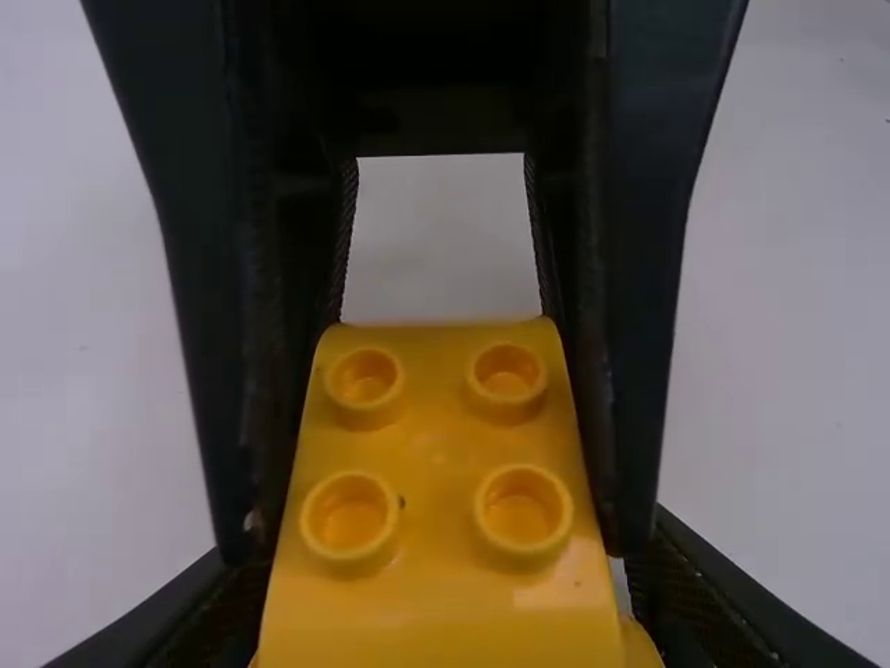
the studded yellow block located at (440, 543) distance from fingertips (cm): 4
